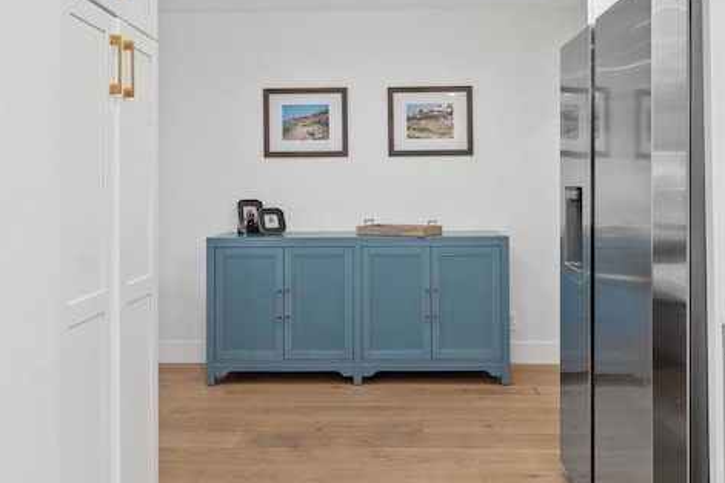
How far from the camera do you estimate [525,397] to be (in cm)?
394

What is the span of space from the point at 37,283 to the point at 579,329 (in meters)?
1.68

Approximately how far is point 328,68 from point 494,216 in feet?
5.02

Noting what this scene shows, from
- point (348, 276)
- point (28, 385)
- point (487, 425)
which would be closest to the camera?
point (28, 385)

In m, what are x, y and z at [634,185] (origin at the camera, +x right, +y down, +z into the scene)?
(0.72, -0.15, 1.82)

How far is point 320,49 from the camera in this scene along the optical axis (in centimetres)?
481

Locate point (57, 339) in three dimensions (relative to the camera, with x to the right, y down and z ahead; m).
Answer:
(-0.66, 0.21, 1.51)

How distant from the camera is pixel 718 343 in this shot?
1551 millimetres

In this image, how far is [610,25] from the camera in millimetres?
2040

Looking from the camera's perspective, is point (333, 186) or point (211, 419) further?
point (333, 186)

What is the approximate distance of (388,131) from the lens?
4.76 metres

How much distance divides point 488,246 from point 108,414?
9.38 feet

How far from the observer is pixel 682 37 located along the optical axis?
1.61 metres

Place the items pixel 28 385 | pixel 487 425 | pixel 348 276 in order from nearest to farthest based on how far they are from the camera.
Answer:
pixel 28 385
pixel 487 425
pixel 348 276

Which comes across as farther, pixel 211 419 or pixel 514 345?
pixel 514 345

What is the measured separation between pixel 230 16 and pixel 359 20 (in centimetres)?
90

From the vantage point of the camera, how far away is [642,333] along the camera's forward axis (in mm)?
1788

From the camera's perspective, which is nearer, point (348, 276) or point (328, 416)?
point (328, 416)

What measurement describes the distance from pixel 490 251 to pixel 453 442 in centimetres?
142

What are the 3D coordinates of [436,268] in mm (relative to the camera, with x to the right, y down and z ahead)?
(460, 168, 4291)

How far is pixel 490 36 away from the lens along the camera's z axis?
15.5 feet

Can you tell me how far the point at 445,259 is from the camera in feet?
14.1

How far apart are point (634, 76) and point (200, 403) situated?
295cm
